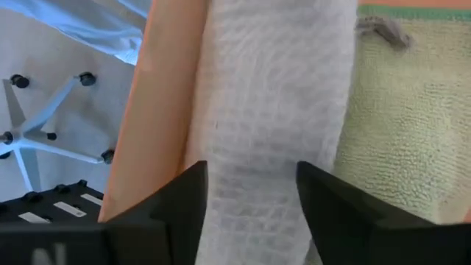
What's the vertical misalignment between the gripper heading and the green towel at (405, 150), seen in the wrist cam? (Unit: centimeters) Count up as positive.
Answer:
1.5
Where is the green towel at (405, 150) left-right relative to the gripper fingers, and how far? (Unit: centimeters) Positive means right.
Answer:
5.8
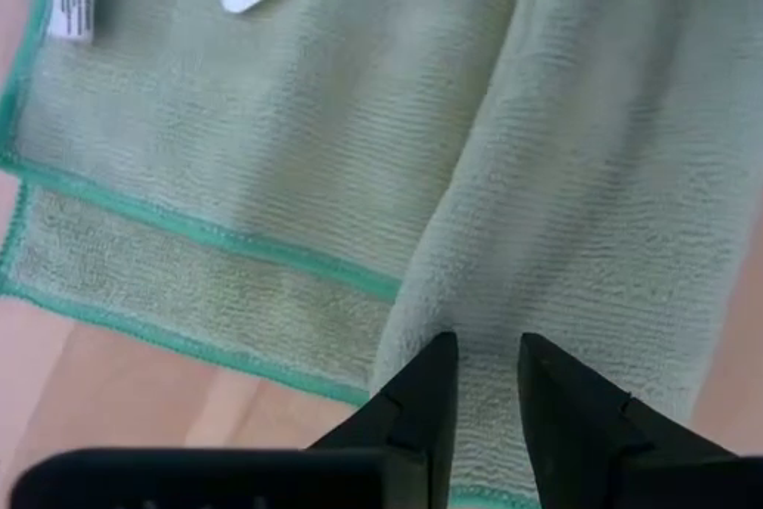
What's the vertical misalignment between the gripper heading and the white tag at (74, 24), seen in the wrist cam? (Unit: centimeters) Count up as positive.
Answer:
7.5
Where is the towel at (340, 177) left-right relative to the gripper fingers, and how far? (Unit: centimeters) Use signs: + is right.
Answer:
-3.9
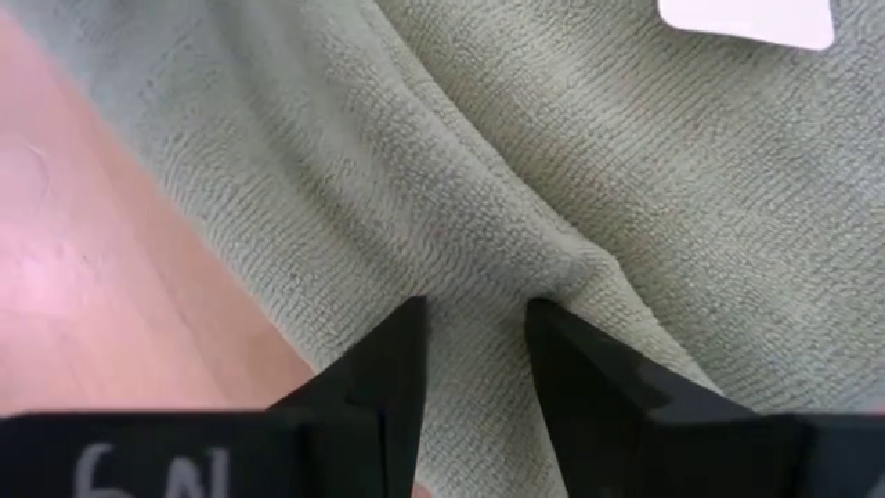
What's the vertical misalignment between the gripper heading and the grey towel at (480, 152), seen in the wrist cam? (Unit: centimeters) Positive means up.
Answer:
4.0
Where is the small white tag at (791, 22) left-right relative to the gripper fingers, and how far? (Unit: centimeters) Positive means right.
Answer:
6.6
